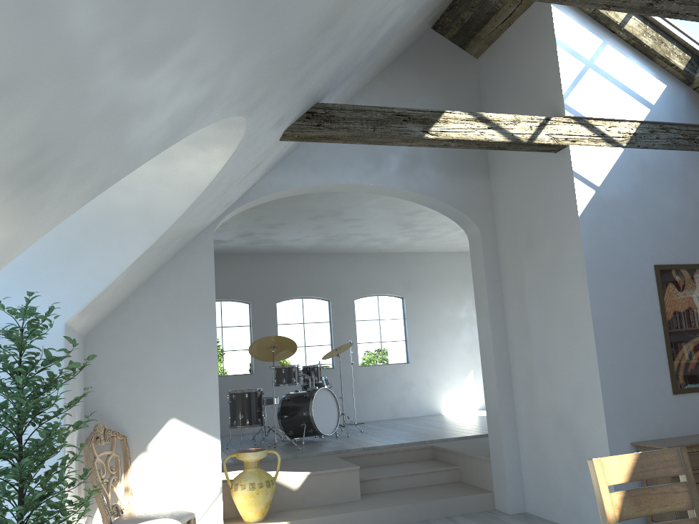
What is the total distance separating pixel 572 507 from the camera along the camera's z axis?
5186mm

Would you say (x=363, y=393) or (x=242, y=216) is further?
(x=363, y=393)

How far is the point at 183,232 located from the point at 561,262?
3050 millimetres

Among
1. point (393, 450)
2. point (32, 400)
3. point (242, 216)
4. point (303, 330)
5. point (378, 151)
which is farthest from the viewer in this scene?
point (303, 330)

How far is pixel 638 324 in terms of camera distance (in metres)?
5.03

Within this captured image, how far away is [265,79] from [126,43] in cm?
138

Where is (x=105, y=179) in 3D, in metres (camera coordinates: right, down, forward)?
(-0.86, -0.29, 2.25)

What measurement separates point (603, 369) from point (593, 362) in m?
0.09

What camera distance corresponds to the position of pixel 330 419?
8.40 meters

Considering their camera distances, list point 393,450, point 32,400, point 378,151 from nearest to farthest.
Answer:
point 32,400 → point 378,151 → point 393,450

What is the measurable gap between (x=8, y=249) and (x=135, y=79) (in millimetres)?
752

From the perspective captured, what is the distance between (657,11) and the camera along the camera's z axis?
3209mm

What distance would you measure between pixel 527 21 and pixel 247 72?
13.1ft

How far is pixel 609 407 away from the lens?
15.8 feet

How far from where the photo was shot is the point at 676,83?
5.61m

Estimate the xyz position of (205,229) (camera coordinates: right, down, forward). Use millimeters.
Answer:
(-1228, -281, 5434)

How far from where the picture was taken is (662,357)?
5.04 metres

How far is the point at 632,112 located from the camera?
5.41 meters

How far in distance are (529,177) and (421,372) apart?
6.22 meters

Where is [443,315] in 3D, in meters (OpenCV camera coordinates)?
(1.72, 0.98, 11.60)

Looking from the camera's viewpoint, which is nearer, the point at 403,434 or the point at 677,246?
the point at 677,246

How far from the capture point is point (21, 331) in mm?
3252

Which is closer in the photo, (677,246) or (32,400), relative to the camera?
(32,400)
